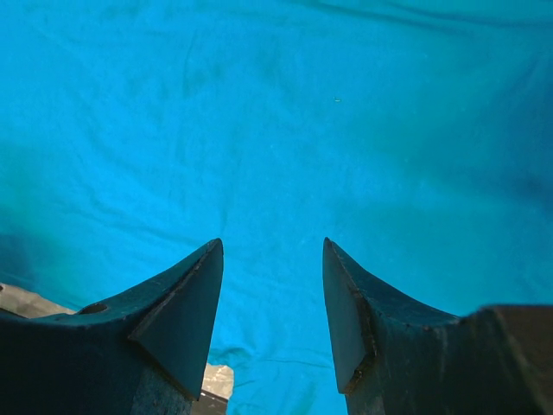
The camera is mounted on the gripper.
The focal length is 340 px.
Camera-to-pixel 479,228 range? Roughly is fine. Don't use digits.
twenty-one centimetres
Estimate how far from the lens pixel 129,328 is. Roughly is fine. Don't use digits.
six centimetres
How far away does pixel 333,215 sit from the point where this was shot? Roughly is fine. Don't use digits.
twenty-five centimetres
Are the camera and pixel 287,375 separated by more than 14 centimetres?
yes
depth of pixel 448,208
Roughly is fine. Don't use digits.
twenty-two centimetres
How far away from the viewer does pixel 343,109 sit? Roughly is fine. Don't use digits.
twenty-two centimetres
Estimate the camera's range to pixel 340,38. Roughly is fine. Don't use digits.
twenty-one centimetres
